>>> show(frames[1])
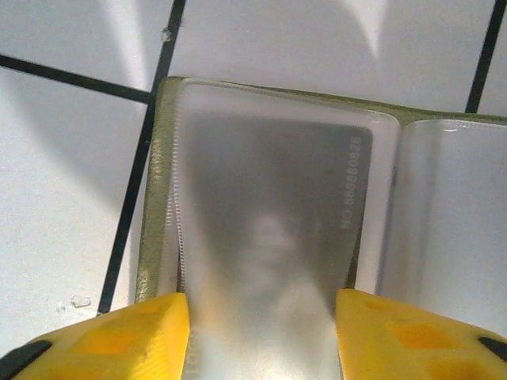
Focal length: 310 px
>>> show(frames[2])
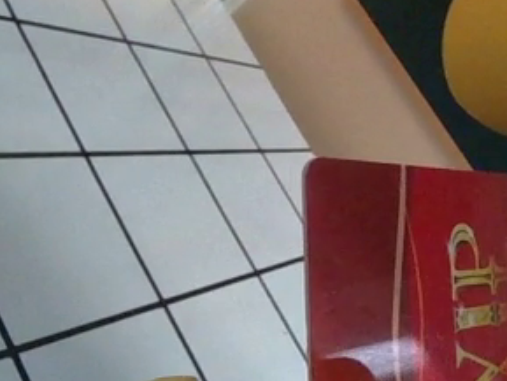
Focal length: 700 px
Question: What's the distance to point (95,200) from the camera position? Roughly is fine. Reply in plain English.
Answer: Estimated at 41 centimeters.

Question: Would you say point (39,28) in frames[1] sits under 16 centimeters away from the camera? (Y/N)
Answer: Y

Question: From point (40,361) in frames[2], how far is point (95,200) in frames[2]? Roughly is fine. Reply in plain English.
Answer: It's about 11 centimeters.

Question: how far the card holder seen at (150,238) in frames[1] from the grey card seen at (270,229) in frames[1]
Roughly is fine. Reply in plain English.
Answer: About 4 centimeters, straight-line.

